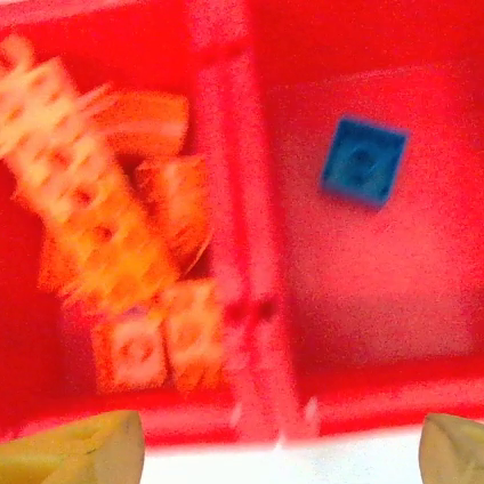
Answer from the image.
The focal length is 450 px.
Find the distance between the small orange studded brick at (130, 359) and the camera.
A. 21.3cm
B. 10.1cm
A
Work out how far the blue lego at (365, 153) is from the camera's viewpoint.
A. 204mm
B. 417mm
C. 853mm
A
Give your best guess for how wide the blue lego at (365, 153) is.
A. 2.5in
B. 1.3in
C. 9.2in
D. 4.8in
B
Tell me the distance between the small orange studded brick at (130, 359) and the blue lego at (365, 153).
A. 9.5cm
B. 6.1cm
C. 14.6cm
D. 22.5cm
C
